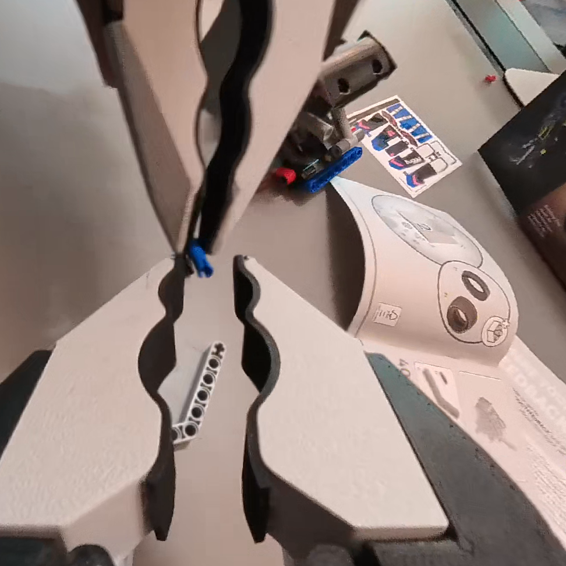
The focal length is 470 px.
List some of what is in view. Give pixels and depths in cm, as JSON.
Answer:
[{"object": "light grey perforated lego beam", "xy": [198, 398], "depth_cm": 20.1}]

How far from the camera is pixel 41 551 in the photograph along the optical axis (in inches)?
2.15

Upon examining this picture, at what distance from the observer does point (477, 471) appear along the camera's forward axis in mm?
75

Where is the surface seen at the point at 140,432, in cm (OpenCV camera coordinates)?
(-2.4, 2.5, 7.3)

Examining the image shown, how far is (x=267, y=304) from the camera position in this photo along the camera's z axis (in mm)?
109

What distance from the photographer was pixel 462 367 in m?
0.28

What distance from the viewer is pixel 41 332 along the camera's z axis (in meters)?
0.18

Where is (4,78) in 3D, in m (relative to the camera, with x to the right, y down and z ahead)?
(-0.149, -0.108, 0.233)

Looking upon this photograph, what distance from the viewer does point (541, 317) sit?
13.95 inches

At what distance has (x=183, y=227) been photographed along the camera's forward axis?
0.456ft

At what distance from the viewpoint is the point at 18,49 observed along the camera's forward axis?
0.808 feet
